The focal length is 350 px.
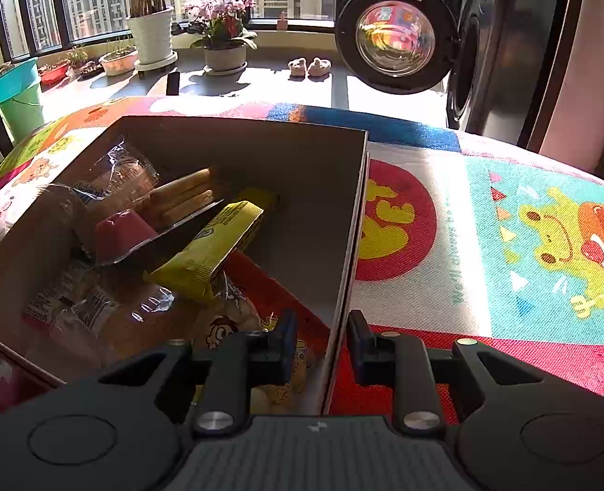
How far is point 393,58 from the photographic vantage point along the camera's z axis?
1322 mm

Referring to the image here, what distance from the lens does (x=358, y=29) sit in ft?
4.100

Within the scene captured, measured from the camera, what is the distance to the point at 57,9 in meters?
2.191

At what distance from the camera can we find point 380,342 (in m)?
0.096

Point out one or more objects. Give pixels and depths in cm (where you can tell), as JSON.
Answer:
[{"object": "box", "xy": [356, 208]}, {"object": "yellow wrapped bar", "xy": [215, 241], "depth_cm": 18.1}, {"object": "pink jelly cup", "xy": [123, 230], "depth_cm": 18.2}]

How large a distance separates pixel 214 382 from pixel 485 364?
0.212 feet

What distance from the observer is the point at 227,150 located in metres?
0.249

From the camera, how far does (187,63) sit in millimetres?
2151

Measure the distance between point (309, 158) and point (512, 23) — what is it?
2.297ft

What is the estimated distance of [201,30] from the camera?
2096 millimetres

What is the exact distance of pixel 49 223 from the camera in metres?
0.191

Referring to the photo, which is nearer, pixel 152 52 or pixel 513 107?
pixel 513 107

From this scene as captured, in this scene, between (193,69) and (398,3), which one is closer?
(398,3)

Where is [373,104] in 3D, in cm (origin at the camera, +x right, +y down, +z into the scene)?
(34.9, -69.9, 163.1)

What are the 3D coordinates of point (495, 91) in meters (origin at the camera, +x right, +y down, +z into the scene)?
(0.475, -0.380, 0.715)

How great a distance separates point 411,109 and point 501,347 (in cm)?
164.9

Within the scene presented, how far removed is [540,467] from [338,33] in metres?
1.559

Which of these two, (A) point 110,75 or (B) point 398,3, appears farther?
(A) point 110,75
